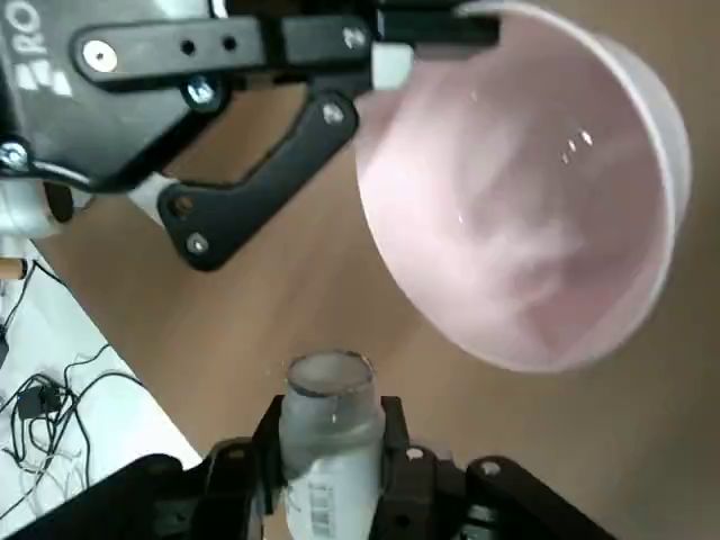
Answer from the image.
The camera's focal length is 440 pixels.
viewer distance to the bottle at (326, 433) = 12.2 cm.
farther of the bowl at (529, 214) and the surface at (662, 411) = The surface at (662, 411).
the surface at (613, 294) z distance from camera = 16.0 cm.
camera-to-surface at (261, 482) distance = 11.2 cm.
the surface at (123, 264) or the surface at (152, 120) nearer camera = The surface at (152, 120).
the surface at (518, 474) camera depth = 10.0 cm.
